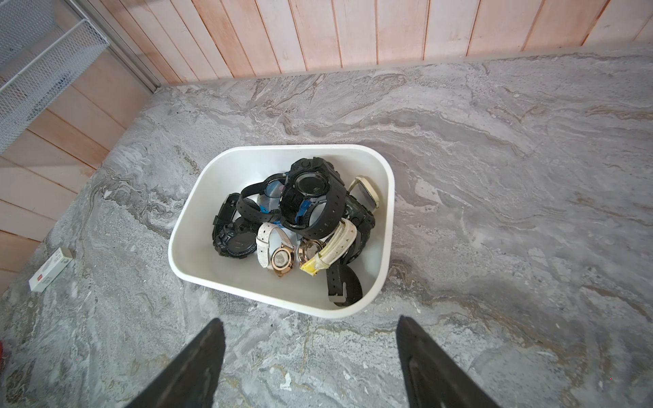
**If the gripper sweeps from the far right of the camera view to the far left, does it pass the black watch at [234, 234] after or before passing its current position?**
after

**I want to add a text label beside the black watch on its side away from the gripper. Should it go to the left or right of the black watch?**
left

